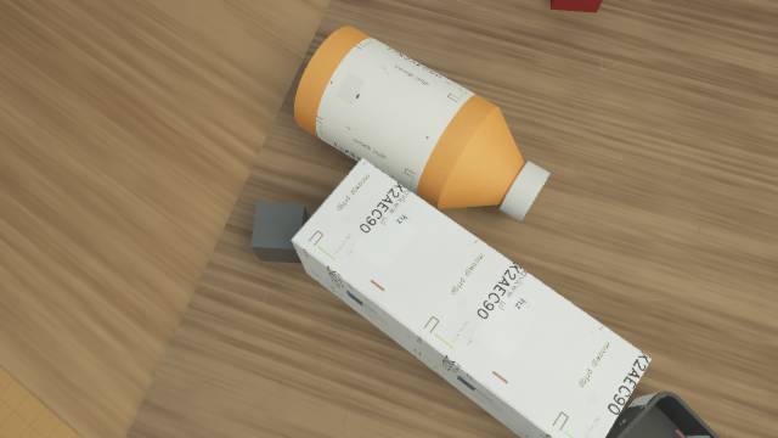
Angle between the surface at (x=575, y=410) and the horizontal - 0 degrees
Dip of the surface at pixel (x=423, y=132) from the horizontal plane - 26 degrees
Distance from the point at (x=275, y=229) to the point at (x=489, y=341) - 12.9 centimetres
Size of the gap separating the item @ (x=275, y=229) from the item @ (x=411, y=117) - 3.8 centimetres
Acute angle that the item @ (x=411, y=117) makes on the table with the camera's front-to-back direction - 56 degrees
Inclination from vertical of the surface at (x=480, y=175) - 40 degrees
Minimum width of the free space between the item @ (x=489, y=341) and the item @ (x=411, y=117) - 1.0 centimetres
